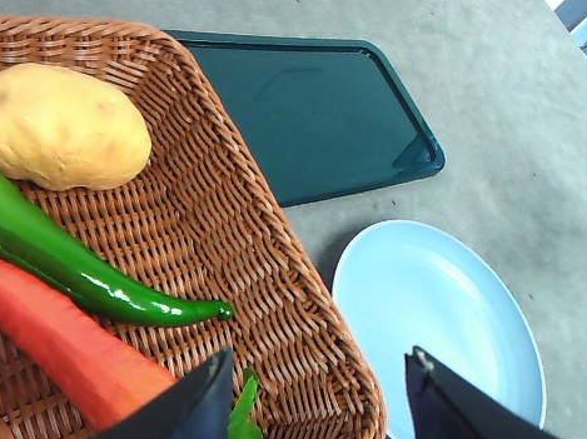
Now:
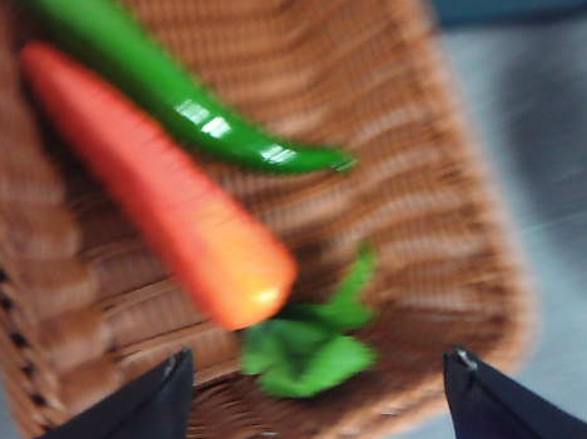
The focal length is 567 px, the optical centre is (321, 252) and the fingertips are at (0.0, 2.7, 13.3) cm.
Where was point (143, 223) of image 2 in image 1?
[63, 377]
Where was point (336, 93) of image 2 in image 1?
[212, 257]
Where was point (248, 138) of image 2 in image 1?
[148, 298]
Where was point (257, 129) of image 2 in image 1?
[154, 291]
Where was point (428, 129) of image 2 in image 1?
[291, 274]
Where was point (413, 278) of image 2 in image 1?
[292, 396]
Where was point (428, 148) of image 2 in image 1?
[293, 288]
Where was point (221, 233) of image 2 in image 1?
[132, 375]
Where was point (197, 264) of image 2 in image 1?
[113, 404]
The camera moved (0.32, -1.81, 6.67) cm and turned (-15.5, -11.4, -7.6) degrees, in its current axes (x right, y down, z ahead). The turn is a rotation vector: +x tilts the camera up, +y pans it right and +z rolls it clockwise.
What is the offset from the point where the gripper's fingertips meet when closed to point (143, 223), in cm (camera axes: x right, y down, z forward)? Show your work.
In image 1: (63, 377)
Lens distortion: small
Without the rotation = (63, 377) rotated by (15.5, 11.4, 7.6) degrees = (189, 193)
Disparity in x = 189 − 143 = 46 px
Pixels from centre = 189 − 321 = -132 px
Depth = (focal length × move right − pixels from centre × move ahead) / disparity = (567 × 0.32 − (-132) × 6.67) / 46 = (181.44 − (-880.44)) / 46 = 1061.88 / 46 = 23.1 cm
Right of the camera = (x − centre x) × depth / focal length = (143 − 321) × 23.1 / 567 = -7.3 cm
Down from the camera = (y − centre y) × depth / focal length = (223 − 252) × 23.1 / 567 = -1.2 cm
Offset = (right, down, depth) − fingertips = (-7.3, -1.2, 23.1) − (0.0, 2.7, 13.3) = (-7.3, -3.9, 9.8) cm
Between the fingers? no
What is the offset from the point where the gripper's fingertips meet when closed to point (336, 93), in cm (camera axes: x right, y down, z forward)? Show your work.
In image 1: (212, 257)
Lens distortion: small
Without the rotation = (212, 257) rotated by (15.5, 11.4, 7.6) degrees = (335, 94)
Disparity in x = 335 − 336 = -1 px, too small to triangulate
Estimated depth ≈ 27.8 cm
Right of the camera = (x − centre x) × depth / focal length = (336 − 321) × 27.8 / 567 = 0.7 cm
Down from the camera = (y − centre y) × depth / focal length = (93 − 252) × 27.8 / 567 = -7.8 cm
Offset = (right, down, depth) − fingertips = (0.7, -7.8, 27.8) − (0.0, 2.7, 13.3) = (0.7, -10.5, 14.5) cm
Between the fingers? no
